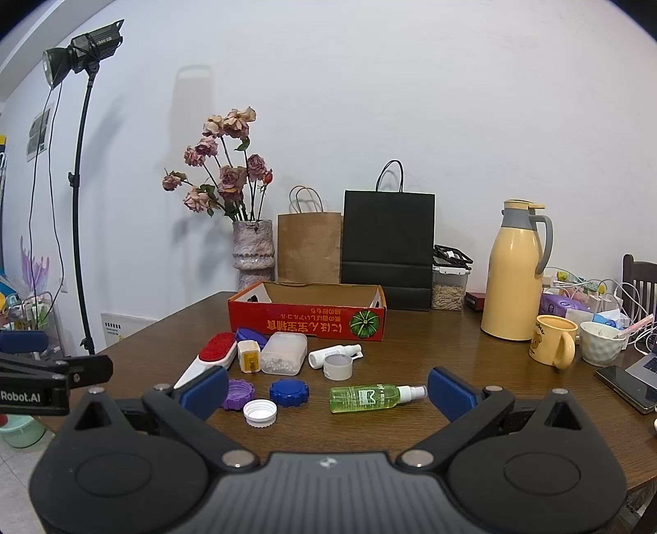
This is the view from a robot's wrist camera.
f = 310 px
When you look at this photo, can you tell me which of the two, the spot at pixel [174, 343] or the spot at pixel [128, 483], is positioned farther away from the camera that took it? The spot at pixel [174, 343].
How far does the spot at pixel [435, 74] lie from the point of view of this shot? 78.0 cm.
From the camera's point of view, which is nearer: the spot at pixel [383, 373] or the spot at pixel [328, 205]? The spot at pixel [383, 373].
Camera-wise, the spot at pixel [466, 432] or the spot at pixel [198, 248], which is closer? The spot at pixel [466, 432].
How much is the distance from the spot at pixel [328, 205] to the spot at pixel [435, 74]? 60.2 cm.
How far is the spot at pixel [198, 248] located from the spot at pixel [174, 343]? 59.1 cm.
